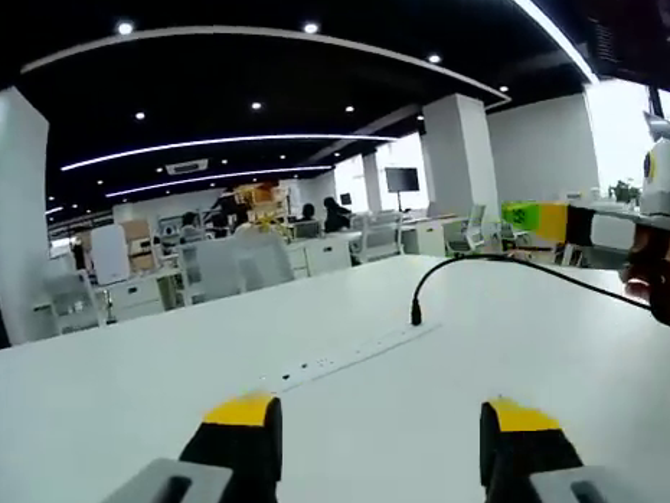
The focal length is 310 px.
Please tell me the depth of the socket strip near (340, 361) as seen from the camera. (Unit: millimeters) 392 millimeters
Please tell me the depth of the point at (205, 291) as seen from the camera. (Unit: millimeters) 1293 millimeters
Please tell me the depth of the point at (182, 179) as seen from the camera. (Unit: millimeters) 5426 millimeters
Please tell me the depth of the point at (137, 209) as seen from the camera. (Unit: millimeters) 5363 millimeters
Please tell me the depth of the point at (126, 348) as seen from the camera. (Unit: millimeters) 516 millimeters
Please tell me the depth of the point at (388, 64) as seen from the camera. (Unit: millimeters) 3219 millimeters
